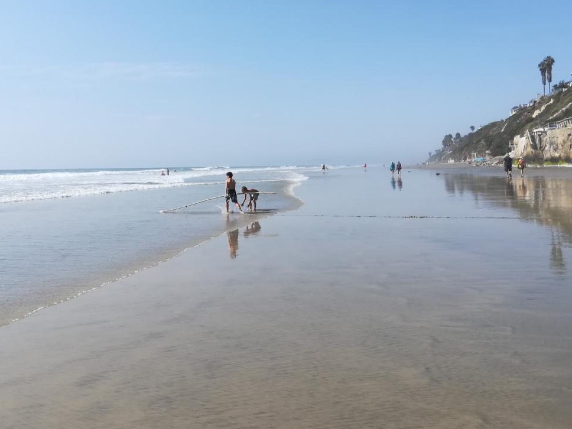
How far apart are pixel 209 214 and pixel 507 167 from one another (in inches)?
1075

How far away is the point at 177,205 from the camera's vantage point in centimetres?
2294

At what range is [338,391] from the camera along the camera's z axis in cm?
365

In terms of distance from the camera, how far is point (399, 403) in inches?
136

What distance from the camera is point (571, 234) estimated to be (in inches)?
432

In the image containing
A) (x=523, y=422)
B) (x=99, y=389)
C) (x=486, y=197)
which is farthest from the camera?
(x=486, y=197)

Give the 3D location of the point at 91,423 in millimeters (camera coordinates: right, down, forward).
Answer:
(-1241, 1334, 3228)

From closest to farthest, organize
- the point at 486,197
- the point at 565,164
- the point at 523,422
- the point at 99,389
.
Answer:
the point at 523,422 < the point at 99,389 < the point at 486,197 < the point at 565,164

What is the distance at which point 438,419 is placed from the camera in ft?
10.6

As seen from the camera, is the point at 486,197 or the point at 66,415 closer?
the point at 66,415

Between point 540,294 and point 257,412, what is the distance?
4.30 meters

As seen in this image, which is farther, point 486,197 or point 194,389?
point 486,197

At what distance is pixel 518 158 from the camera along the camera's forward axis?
7892 centimetres

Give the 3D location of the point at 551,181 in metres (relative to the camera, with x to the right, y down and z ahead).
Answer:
(16.75, -2.07, 33.25)

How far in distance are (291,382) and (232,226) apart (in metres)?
11.3

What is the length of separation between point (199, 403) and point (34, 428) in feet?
3.42

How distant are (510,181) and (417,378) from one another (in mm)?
34441

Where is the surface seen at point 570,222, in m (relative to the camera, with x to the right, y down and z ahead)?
(6.99, 0.20, 12.93)

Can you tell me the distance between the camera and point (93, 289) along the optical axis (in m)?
7.18

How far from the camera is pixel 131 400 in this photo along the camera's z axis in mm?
3558

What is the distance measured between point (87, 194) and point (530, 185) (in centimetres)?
2647

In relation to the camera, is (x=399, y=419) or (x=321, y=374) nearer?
(x=399, y=419)

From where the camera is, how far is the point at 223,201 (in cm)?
2587
